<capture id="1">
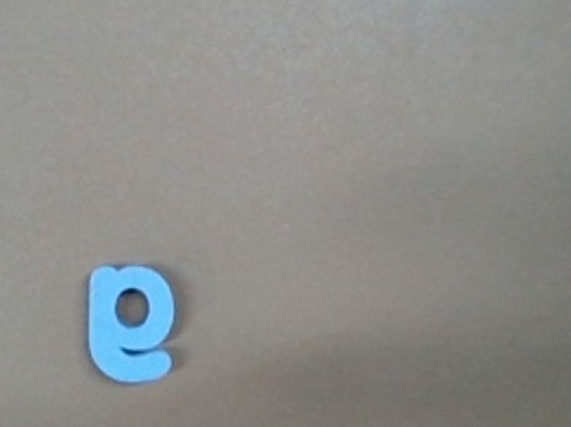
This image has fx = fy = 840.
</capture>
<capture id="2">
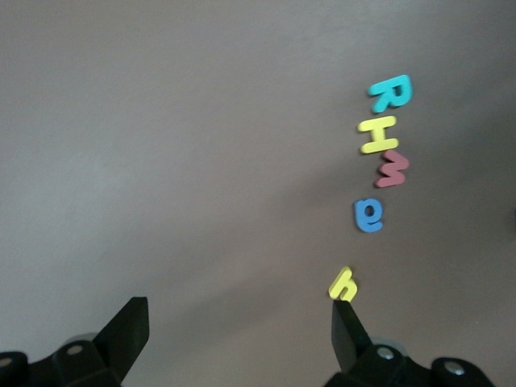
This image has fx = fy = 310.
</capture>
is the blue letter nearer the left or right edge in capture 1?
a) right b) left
b
